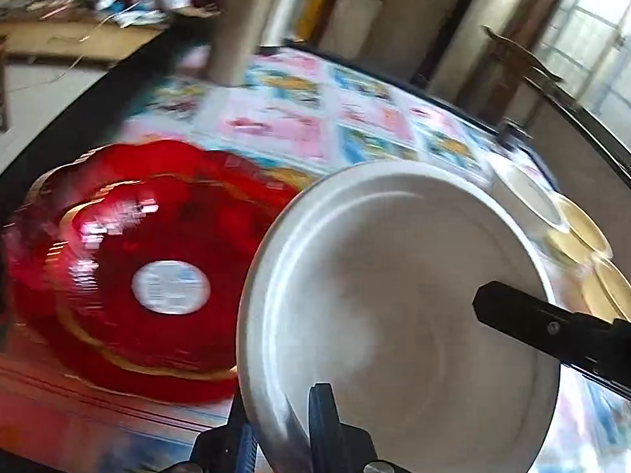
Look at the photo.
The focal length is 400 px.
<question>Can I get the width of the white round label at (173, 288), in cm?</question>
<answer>Roughly 5.0cm.</answer>
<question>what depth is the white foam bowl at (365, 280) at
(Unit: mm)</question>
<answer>It's roughly 152mm from the lens.</answer>
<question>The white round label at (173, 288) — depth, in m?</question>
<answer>About 0.245m.</answer>
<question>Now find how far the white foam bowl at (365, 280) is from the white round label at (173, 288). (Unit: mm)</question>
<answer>They're about 138mm apart.</answer>
